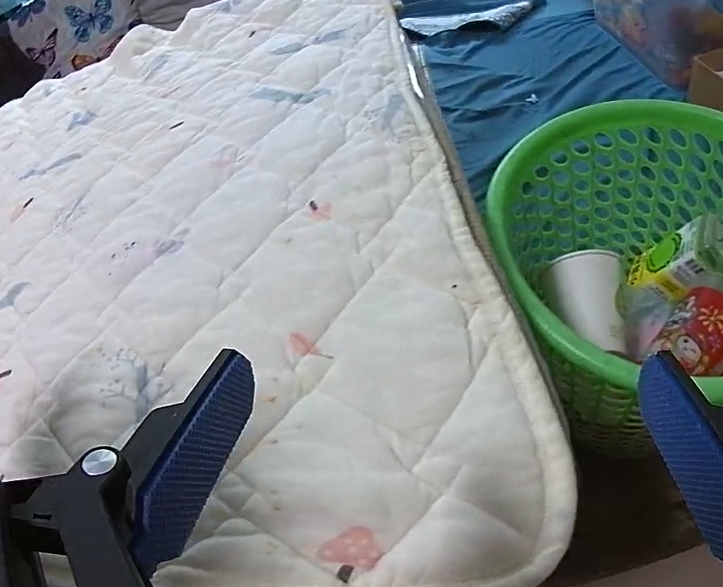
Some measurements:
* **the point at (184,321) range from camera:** 28.4 centimetres
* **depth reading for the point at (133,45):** 60.8 centimetres
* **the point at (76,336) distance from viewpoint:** 29.9 centimetres
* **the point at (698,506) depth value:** 7.1 centimetres
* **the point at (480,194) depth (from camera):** 73.2 centimetres
